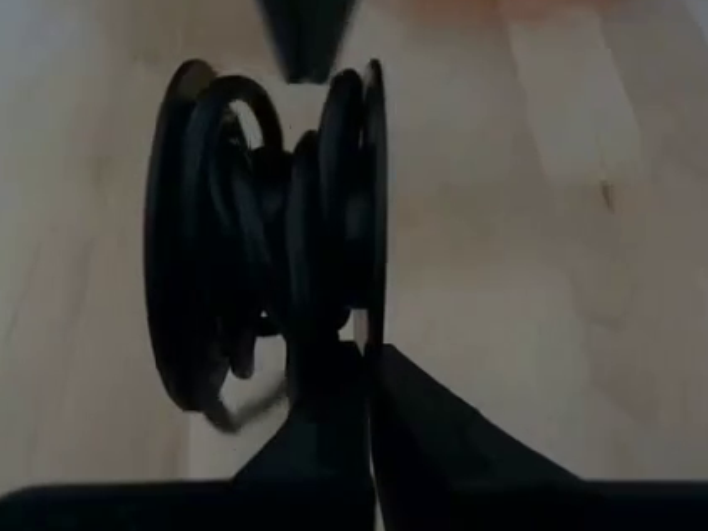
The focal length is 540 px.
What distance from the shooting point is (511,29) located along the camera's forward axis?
0.257 m

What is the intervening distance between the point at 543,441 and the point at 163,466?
11.8cm

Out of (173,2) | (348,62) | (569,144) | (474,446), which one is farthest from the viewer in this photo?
(173,2)

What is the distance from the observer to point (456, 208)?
0.687 ft

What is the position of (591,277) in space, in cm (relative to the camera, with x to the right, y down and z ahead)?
(8.3, 0.4, 19.6)

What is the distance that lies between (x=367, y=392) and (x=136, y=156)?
0.595 ft

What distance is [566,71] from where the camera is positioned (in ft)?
0.800

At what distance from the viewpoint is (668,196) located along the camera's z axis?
0.695ft

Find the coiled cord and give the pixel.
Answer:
(266, 243)

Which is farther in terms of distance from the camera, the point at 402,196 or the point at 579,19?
the point at 579,19

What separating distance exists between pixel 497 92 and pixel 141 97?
0.517 feet

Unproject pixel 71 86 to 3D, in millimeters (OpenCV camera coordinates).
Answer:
(-131, -83, 243)

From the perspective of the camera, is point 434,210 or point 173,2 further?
point 173,2

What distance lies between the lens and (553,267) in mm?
197

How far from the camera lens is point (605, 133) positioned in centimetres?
22.7

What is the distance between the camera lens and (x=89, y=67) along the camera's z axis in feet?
0.816

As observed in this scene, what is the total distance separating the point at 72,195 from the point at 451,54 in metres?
0.175

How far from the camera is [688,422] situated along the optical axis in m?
0.172
